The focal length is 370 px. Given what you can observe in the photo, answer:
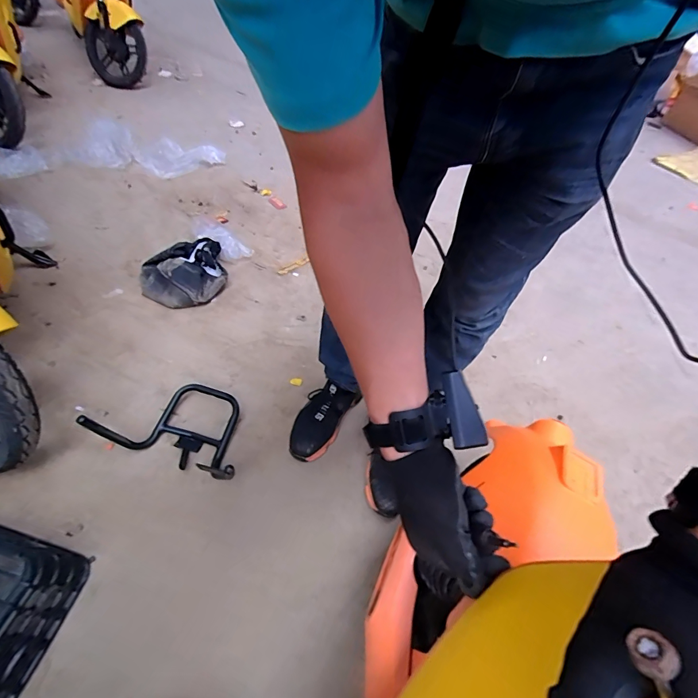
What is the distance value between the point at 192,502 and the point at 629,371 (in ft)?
4.234

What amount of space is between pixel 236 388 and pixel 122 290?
0.546m

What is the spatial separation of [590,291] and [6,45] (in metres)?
2.720

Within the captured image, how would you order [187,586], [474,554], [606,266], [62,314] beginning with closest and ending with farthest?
[474,554], [187,586], [62,314], [606,266]

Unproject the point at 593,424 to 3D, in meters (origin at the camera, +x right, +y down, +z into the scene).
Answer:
(0.663, 0.204, 1.049)

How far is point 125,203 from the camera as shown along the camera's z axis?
146.8cm

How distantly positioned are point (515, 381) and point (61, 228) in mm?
1620

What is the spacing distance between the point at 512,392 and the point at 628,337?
0.508 m

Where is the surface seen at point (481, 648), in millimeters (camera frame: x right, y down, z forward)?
(106, 242, 312)

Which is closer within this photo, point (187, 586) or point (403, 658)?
point (403, 658)

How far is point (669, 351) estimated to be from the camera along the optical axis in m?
1.238

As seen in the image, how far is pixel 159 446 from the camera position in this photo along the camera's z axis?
85.9 cm

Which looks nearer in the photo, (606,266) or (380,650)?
(380,650)

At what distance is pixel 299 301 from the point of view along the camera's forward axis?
1216 millimetres

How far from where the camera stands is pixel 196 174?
5.521 ft

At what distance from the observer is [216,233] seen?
1299 mm

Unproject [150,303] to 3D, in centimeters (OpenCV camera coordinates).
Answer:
(-62.6, -14.7, 113.9)

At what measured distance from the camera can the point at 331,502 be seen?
82.2 cm

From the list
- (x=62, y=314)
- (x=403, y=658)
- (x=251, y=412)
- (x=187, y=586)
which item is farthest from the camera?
(x=62, y=314)

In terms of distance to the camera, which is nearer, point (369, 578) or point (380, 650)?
point (380, 650)

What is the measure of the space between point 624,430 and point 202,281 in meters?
1.295

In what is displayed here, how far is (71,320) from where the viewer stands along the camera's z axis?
1.071m

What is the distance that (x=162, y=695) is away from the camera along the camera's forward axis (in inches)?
24.07
